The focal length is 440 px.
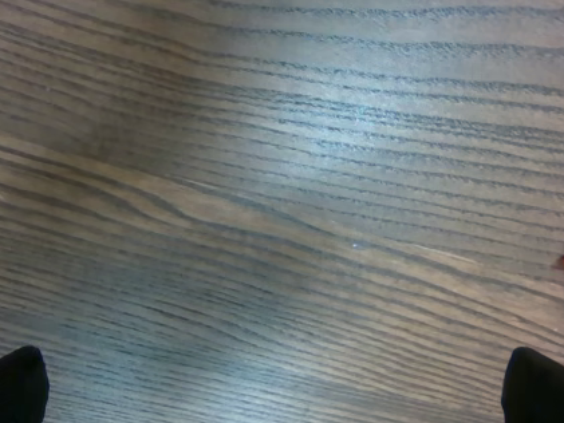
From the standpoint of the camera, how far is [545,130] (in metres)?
0.19

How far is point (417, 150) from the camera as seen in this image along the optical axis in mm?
184

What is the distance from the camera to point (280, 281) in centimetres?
18.9

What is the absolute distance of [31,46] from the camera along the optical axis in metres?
0.16

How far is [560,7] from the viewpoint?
178 mm

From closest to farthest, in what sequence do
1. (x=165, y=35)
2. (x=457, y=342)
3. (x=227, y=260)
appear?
(x=165, y=35) < (x=227, y=260) < (x=457, y=342)

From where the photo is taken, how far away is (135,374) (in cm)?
19.0

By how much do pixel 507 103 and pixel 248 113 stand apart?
0.355 feet

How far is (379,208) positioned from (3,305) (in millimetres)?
164

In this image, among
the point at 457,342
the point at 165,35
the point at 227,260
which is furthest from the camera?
the point at 457,342

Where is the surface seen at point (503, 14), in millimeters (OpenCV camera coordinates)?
(88, -79, 176)

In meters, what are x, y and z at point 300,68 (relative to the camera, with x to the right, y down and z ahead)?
(0.007, -0.056, 0.172)

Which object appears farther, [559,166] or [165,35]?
[559,166]

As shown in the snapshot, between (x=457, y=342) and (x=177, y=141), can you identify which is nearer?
(x=177, y=141)

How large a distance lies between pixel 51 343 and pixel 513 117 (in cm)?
21.9

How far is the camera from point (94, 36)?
0.16m

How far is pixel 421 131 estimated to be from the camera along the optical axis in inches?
7.18

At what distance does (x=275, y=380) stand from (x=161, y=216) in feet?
0.30

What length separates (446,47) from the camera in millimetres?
177

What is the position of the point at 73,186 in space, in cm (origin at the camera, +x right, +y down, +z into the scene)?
(-8.3, -1.0, 17.1)

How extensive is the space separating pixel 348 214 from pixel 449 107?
6.0 centimetres

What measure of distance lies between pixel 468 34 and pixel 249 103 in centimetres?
9.2
